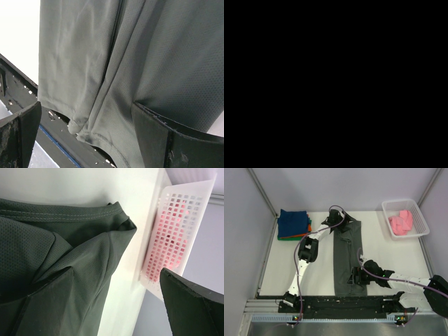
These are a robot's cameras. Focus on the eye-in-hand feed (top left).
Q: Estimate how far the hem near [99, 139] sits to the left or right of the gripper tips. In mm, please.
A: right: 15
